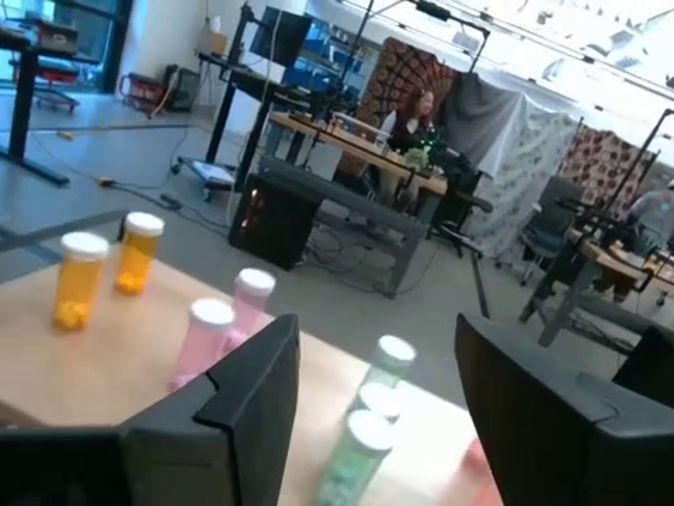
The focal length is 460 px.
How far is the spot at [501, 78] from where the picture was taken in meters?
4.85
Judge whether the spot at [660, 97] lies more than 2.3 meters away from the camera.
Yes.
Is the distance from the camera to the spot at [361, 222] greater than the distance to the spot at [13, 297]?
Yes.
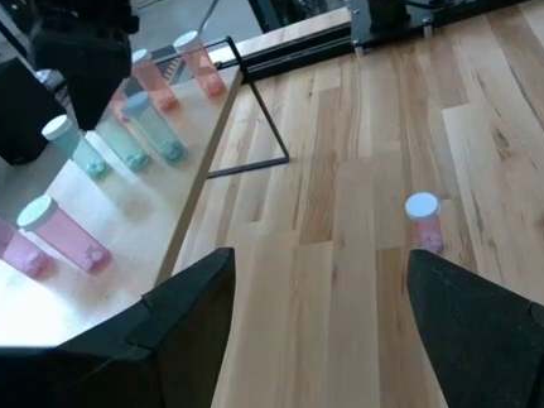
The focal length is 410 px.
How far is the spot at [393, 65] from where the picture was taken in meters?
0.60
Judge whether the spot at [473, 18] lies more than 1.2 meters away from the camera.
No.
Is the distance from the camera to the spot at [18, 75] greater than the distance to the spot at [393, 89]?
Yes.
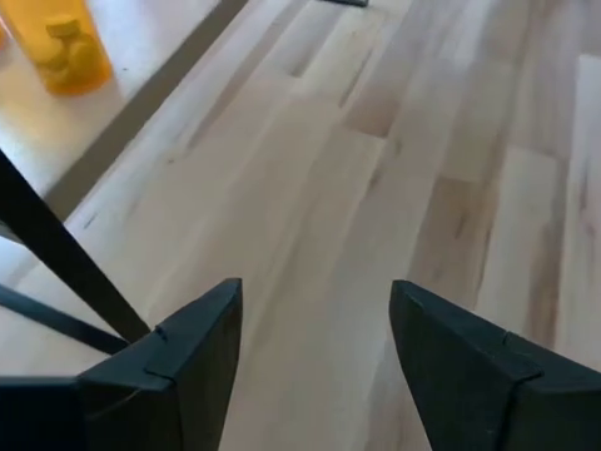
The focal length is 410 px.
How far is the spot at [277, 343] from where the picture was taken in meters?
0.24
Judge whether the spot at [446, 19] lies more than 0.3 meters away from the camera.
Yes.
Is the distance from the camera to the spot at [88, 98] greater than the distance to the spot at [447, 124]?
No.
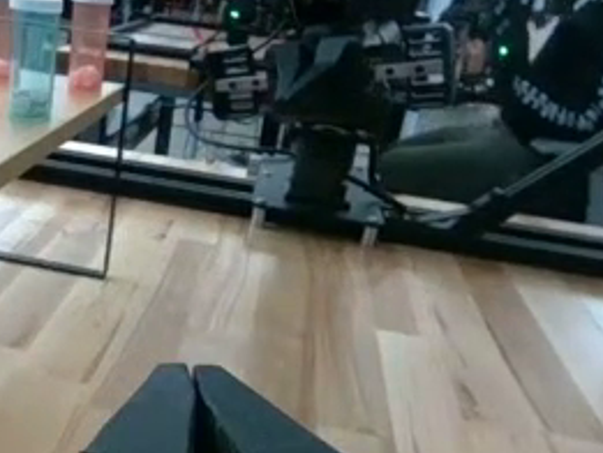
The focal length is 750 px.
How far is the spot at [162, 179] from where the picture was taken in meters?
0.80
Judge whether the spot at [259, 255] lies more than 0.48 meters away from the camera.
Yes.
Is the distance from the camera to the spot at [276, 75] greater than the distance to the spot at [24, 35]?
Yes.
